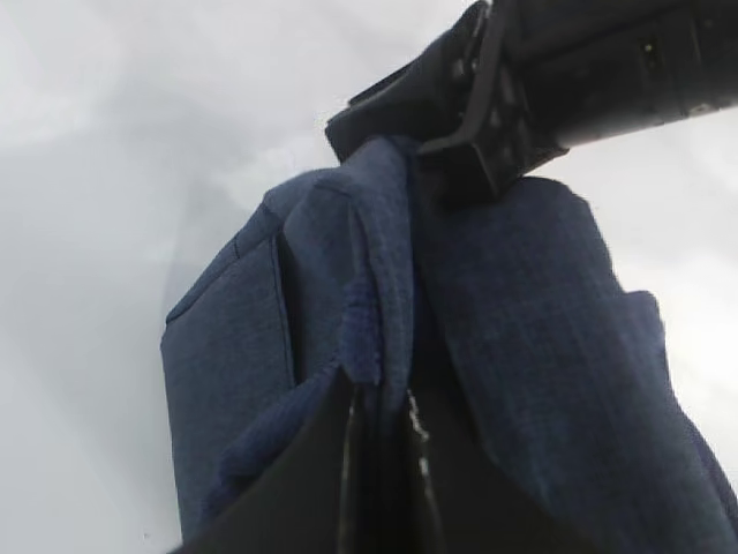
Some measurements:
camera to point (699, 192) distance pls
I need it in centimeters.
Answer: roughly 39.2 cm
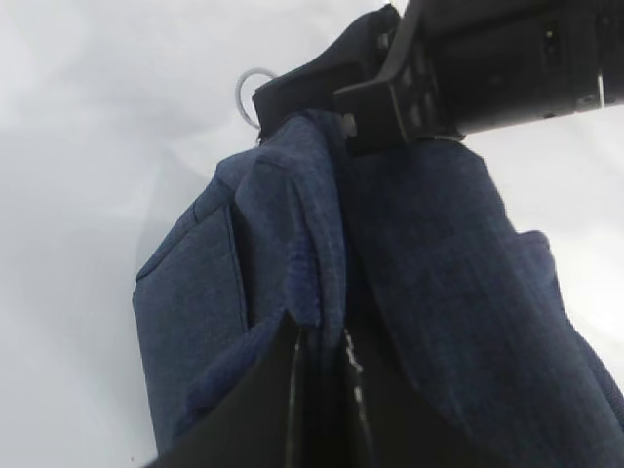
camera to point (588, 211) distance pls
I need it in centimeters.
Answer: roughly 37.9 cm
